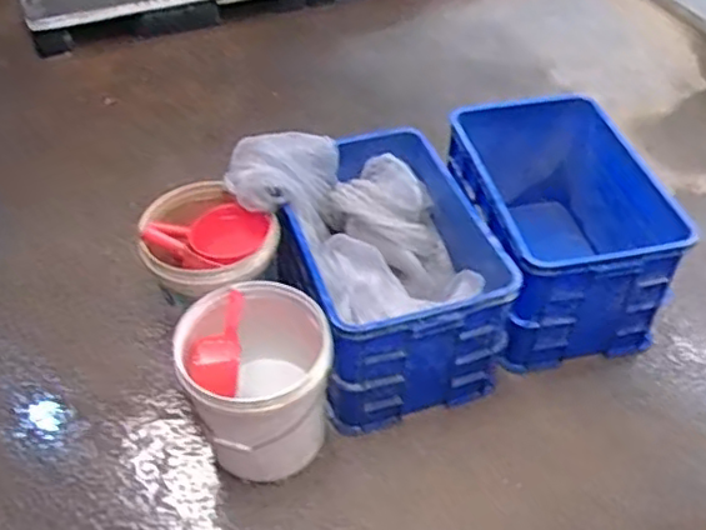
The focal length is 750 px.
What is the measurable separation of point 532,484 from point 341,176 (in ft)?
2.929

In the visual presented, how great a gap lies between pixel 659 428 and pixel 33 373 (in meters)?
1.589

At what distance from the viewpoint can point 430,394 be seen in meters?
1.764

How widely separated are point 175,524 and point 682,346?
135.9 cm

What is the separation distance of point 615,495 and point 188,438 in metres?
0.991

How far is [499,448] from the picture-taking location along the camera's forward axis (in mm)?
1759

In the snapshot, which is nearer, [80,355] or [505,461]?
[505,461]

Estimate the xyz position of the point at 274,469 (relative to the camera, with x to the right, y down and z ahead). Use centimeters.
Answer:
(-17.4, 45.4, 166.5)

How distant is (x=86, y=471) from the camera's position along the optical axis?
1.719 metres

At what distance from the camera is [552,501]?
166.5 centimetres

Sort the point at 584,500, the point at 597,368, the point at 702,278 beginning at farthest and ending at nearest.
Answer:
the point at 702,278
the point at 597,368
the point at 584,500

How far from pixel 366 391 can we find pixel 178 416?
1.549 feet

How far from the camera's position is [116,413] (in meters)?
1.836

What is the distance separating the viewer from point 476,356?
172.6 cm

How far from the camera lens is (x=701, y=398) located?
1.876m

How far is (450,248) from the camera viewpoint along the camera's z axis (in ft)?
6.143

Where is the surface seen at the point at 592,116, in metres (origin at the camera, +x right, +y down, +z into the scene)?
(0.695, -0.429, 2.148)

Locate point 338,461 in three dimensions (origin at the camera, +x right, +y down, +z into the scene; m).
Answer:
(-0.034, 0.453, 1.723)

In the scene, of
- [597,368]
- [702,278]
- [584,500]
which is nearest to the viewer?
[584,500]

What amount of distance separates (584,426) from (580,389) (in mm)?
113

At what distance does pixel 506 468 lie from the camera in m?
1.721

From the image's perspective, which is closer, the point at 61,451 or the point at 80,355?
the point at 61,451
